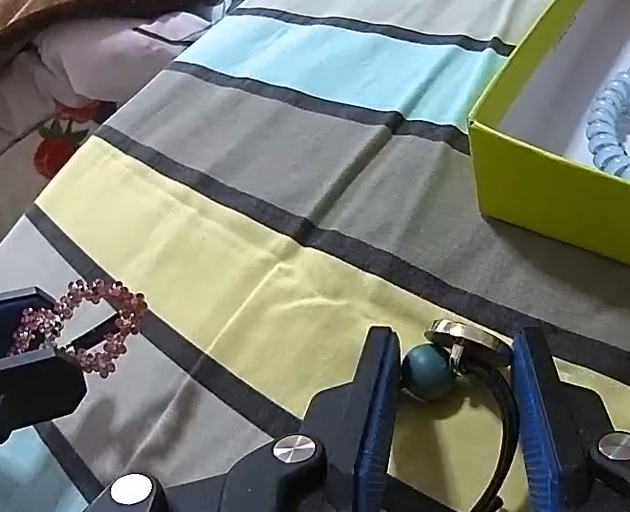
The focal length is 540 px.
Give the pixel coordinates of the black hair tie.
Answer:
(495,442)

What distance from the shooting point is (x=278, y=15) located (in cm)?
26.3

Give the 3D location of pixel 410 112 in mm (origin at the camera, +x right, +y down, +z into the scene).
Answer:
(33, -50, 184)

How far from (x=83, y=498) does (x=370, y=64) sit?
0.19 metres

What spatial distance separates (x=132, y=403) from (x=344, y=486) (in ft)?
0.32

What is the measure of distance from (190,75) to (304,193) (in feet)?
0.39

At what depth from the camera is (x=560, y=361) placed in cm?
11.6

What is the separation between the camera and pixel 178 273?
0.580 feet

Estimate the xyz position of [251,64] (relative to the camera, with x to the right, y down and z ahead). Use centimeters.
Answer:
(-3.2, -8.7, 24.1)

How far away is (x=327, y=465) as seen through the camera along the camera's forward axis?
0.266ft

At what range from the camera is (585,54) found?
164mm

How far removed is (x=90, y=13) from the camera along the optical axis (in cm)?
45.1

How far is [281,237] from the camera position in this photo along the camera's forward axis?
6.68 inches

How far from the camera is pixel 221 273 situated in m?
0.17

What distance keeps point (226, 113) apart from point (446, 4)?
0.11 m

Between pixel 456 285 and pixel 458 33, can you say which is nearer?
pixel 456 285

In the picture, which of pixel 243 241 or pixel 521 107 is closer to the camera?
pixel 521 107
